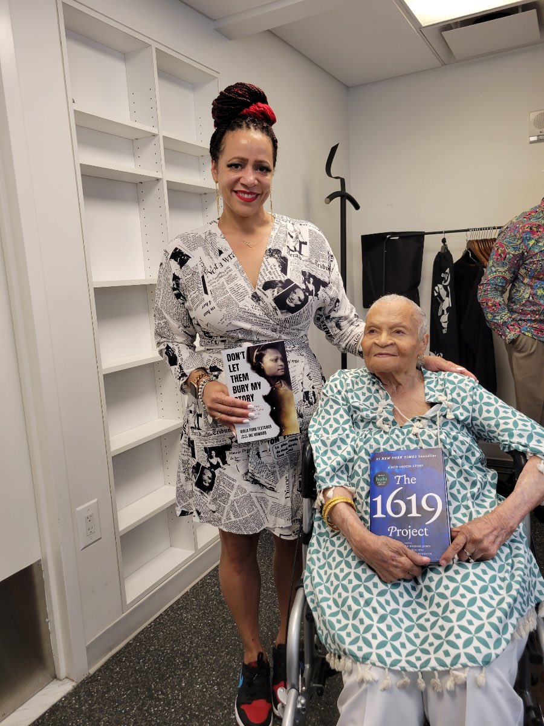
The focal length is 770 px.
Give me the direct distance from the blue book cover at 410,498 to the black and red sneaker at 278,677. Report lengths in m. Tell me briefly. Approximately 0.67 m.
depth from camera for the newspaper print dress at 236,323
Report lengths in m. Tell me briefly. Somewhere near 1.77 m.
Does a 0.9 m opening suffice to grasp the newspaper print dress at 236,323 across its width? Answer yes or no. Yes
Estimate the actual length of the blue book cover at 410,498. Report lengths in m. Tell me briefly. around 0.24 m
What does the newspaper print dress at 236,323 measure lengthwise? Report lengths in m. Tell me briefly. Best guess, 0.77 m.
